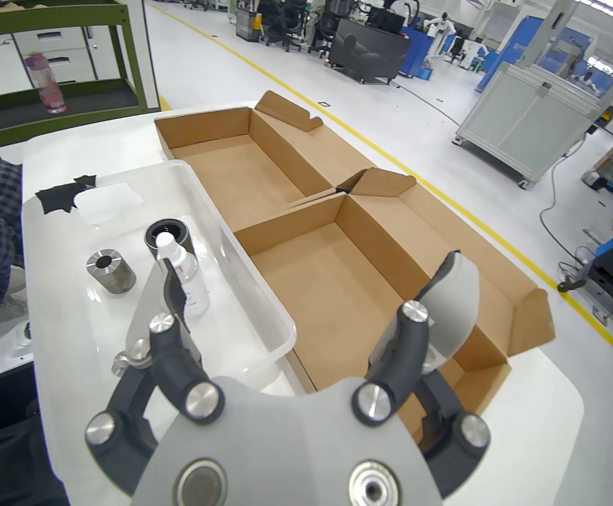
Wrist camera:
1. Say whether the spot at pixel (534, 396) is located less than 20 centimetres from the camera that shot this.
No.
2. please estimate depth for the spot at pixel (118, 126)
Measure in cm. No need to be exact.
52 centimetres.
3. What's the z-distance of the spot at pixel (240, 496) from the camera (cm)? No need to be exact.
4 centimetres.
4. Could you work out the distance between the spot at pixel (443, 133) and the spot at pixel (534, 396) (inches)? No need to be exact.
125 inches.
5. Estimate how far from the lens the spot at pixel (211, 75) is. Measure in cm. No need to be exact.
232 centimetres.
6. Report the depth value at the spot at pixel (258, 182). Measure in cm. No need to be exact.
47 centimetres.
